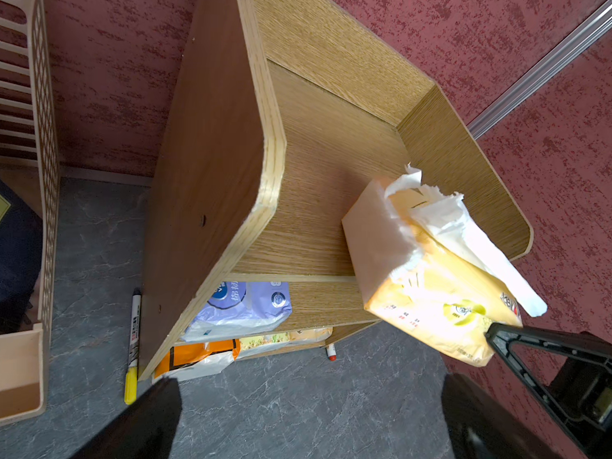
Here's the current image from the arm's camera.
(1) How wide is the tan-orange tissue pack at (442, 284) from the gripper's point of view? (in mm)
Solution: Roughly 90 mm.
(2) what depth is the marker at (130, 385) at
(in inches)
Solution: Its depth is about 13.9 in.
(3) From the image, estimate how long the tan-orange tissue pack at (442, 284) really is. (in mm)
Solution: I'd say 158 mm.
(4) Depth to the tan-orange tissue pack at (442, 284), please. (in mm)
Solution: 181 mm from the camera.
